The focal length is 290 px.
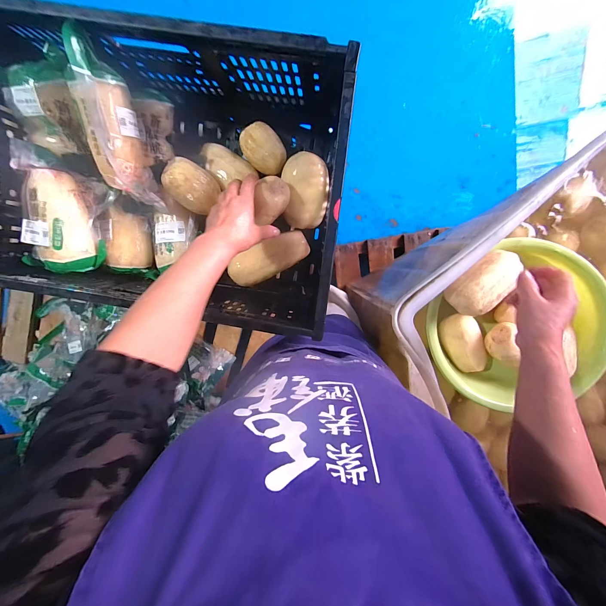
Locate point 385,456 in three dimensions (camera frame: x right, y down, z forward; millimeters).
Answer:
(59, 110, 206)

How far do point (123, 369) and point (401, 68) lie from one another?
1.443m

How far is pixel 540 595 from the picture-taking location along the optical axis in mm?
145

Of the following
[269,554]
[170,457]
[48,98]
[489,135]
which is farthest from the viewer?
[489,135]

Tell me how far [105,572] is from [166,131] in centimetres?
66.3

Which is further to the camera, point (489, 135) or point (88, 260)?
point (489, 135)

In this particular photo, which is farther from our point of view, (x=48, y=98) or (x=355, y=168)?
(x=355, y=168)

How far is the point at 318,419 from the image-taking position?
0.231 m

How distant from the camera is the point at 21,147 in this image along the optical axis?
500mm

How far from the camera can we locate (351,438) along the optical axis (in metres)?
0.217

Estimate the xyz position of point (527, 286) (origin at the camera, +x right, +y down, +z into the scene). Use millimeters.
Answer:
(328, -24, 420)

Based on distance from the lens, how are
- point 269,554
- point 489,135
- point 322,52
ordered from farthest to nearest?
point 489,135
point 322,52
point 269,554

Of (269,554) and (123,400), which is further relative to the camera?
(123,400)

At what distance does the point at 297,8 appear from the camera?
1.141 m

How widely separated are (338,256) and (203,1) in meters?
1.113

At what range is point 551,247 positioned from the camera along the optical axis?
1.968ft

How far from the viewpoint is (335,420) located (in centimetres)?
23.1

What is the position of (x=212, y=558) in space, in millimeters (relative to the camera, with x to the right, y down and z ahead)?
(-46, 129, 145)

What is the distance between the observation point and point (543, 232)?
607 millimetres

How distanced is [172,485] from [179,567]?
2.11 inches

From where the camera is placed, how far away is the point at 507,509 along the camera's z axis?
0.614 feet

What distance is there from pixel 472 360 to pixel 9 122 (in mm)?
993

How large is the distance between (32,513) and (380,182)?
51.58 inches
